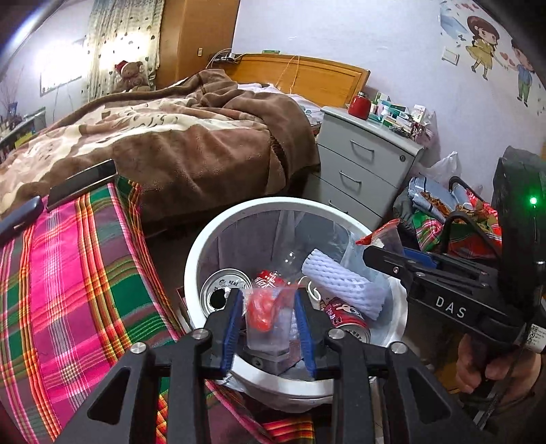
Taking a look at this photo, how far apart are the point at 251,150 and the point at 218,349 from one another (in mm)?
671

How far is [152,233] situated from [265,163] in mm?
429

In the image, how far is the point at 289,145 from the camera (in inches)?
27.15

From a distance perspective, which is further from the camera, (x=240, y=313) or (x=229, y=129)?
(x=229, y=129)

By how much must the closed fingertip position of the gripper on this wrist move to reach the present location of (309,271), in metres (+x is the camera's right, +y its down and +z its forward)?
(0.047, 0.004, 0.121)

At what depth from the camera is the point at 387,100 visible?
79.5 cm

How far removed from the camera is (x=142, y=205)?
0.463 meters

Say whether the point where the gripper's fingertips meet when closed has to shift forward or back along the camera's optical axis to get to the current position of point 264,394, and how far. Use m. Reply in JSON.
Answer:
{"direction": "forward", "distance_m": 0.023}

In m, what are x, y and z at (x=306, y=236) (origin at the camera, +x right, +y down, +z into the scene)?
(0.054, -0.005, 0.312)

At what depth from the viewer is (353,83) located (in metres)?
0.818

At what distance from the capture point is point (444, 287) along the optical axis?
8.3cm

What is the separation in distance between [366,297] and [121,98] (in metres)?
1.646

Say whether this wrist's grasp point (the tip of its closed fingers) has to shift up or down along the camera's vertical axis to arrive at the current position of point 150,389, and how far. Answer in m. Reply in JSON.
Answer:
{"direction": "down", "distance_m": 0.020}

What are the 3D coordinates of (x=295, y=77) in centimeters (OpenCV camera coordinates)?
(15.5, -102.7, 103.6)

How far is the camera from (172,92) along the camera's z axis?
1.069 m

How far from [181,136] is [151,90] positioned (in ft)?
7.148

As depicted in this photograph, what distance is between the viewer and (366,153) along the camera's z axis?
655 mm

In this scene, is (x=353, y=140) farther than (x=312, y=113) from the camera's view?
No

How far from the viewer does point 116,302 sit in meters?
0.150

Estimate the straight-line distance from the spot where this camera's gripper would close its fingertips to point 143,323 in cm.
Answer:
11.5

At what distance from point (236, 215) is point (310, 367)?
20.5 cm

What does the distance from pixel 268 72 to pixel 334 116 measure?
3.027 feet

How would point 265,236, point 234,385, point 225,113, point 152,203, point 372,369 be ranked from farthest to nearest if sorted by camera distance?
point 225,113 → point 152,203 → point 265,236 → point 234,385 → point 372,369

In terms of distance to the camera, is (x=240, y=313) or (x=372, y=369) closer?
(x=372, y=369)

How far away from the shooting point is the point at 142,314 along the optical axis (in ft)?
0.494

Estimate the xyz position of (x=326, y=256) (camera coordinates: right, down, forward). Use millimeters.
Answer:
(67, 21, 247)

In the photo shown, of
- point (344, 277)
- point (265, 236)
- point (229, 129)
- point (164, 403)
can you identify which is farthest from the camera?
point (229, 129)
